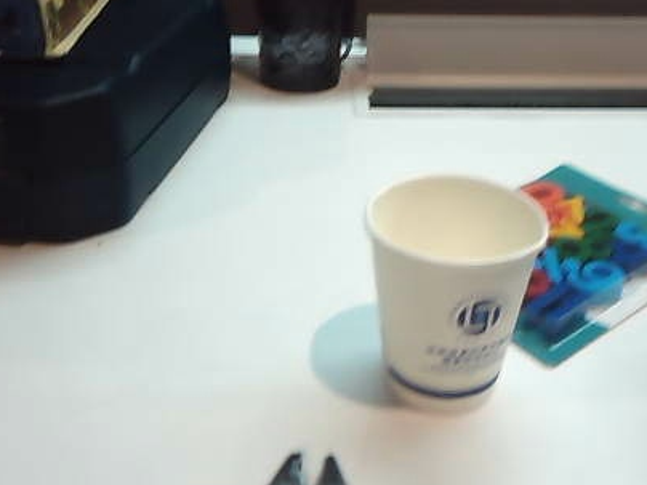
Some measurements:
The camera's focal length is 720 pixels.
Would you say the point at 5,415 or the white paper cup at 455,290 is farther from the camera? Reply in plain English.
The point at 5,415 is farther.
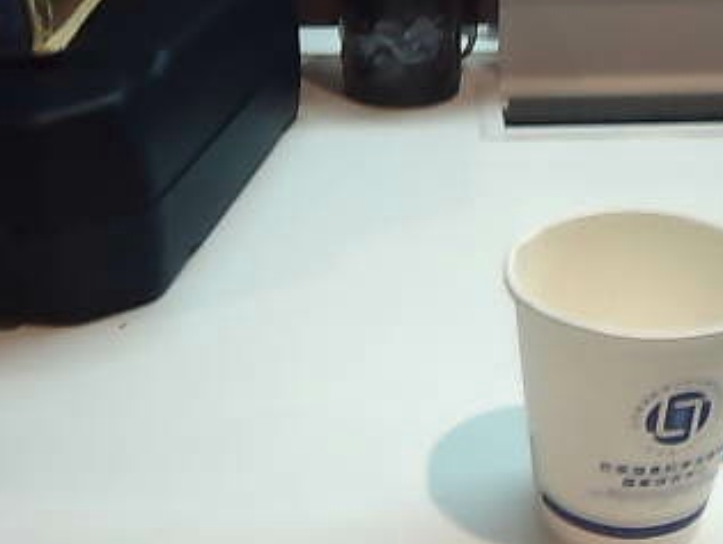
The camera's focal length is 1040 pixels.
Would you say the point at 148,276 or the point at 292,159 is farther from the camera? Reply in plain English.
The point at 292,159 is farther.
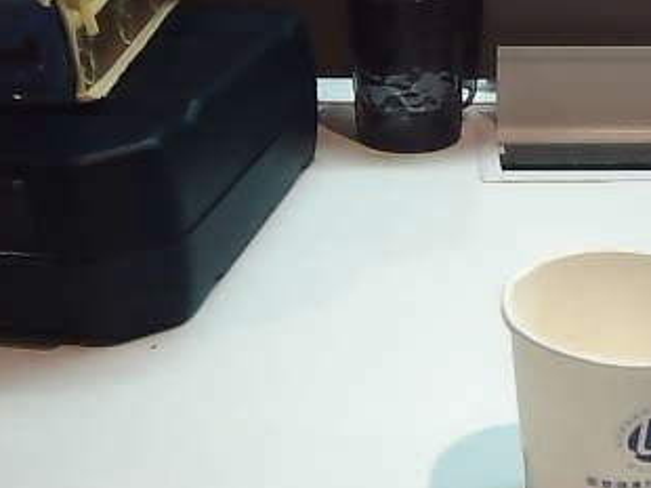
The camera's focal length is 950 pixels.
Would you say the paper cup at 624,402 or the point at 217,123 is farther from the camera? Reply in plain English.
The point at 217,123 is farther.
